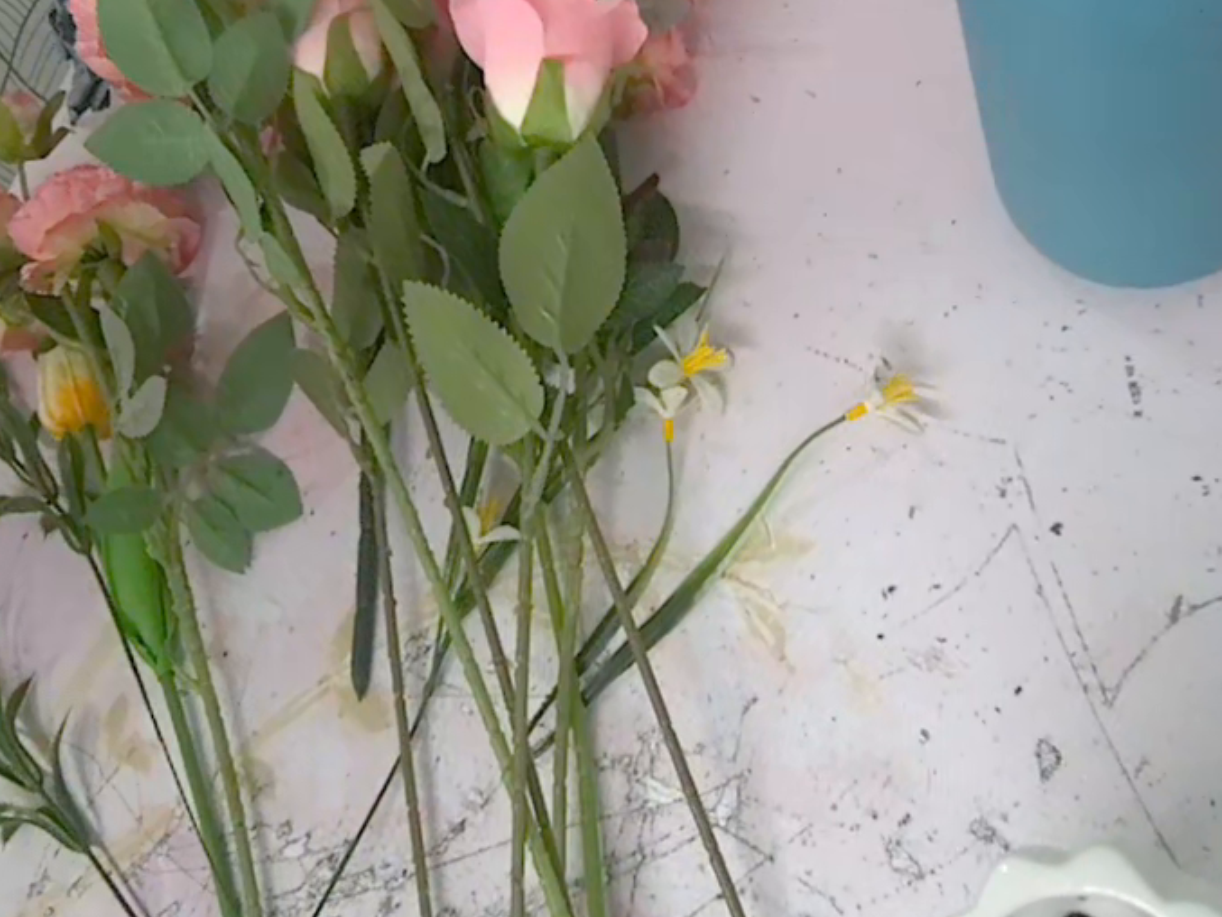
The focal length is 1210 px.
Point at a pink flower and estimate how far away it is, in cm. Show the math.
Position in the image: (546, 33)
Edge pixels: (482, 77), (632, 2)
Size in the image = √((632 - 482)² + (77 - 2)²) = 168 px
Real size ≈ 5.5 cm
Distance = focal length · real size / size in the image = 1210 · 5.5 / 168 = 39.6 cm
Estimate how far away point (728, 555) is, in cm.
41.1
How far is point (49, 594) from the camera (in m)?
0.530
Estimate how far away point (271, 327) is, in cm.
53.0
